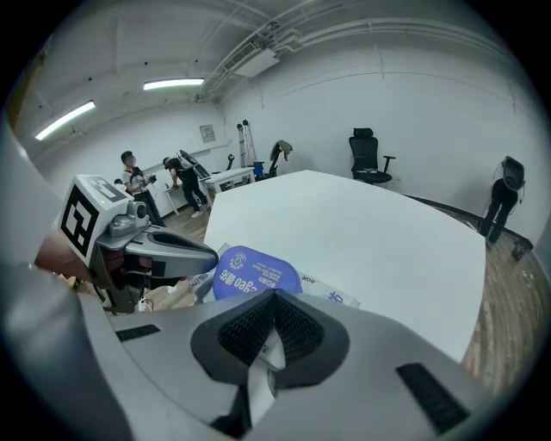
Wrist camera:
Q: Which one's further back, pixel <163, 192> or pixel <187, 208>?
a: pixel <187, 208> b: pixel <163, 192>
A: a
Q: Is pixel <281, 132> nearer to the camera than pixel <207, 183>, or the other way round?
a: pixel <207, 183> b: pixel <281, 132>
A: a
Q: From the viewpoint of this shot, is pixel <214, 173> under 4 meters away?
a: Yes b: No
A: a
